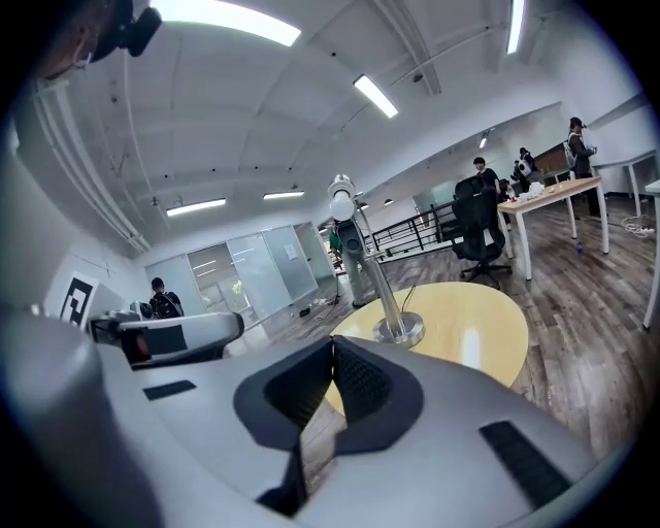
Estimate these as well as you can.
**Find the depth of point (x=253, y=263).**
421 cm.

**So is the lamp seen at (x=377, y=278) further from the camera than 20 cm, would you say? Answer yes or no.**
Yes.

**Determine the distance from the lamp seen at (x=377, y=278) to point (x=295, y=333).**
243 cm.

**the camera and point (x=270, y=225) more than 1000 cm apart? Answer yes or no.**
No.

**Compute the depth of point (x=446, y=251) in camera coordinates.**
310 cm.

**Tell me how far into the scene point (x=295, y=333) sits, measured from the camera.**
240 cm.

**What's the camera depth reading for point (x=395, y=125)?**
302 cm.

